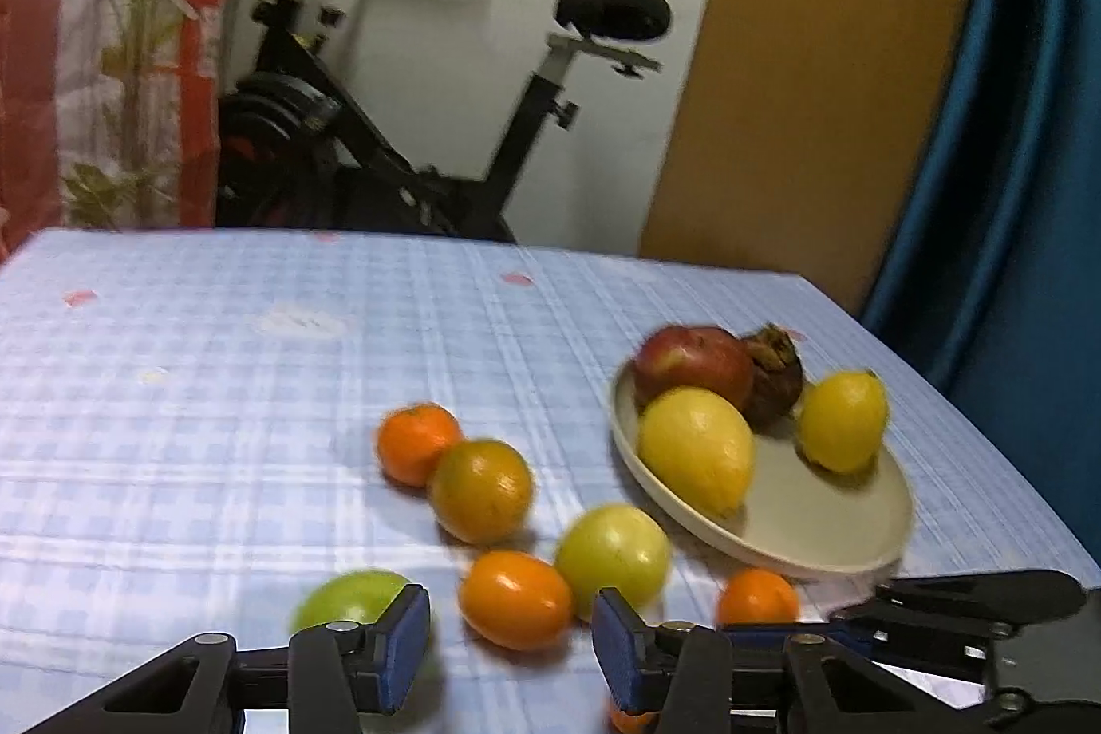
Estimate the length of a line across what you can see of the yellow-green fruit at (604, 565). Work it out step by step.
Real span ≈ 4.2 cm
Edges: (567, 583), (668, 537)
Apparent span = √((668 - 567)² + (583 - 537)²) = 111 px
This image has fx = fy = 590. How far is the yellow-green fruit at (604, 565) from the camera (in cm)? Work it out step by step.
Depth = focal length × real span / apparent span = 590 × 4.2 / 111 = 22.3 cm
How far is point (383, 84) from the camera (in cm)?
119.6
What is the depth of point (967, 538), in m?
0.306
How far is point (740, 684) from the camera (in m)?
0.090
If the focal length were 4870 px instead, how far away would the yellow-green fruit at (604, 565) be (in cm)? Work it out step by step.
Depth = focal length × real span / apparent span = 4870 × 4.2 / 111 = 184.3 cm
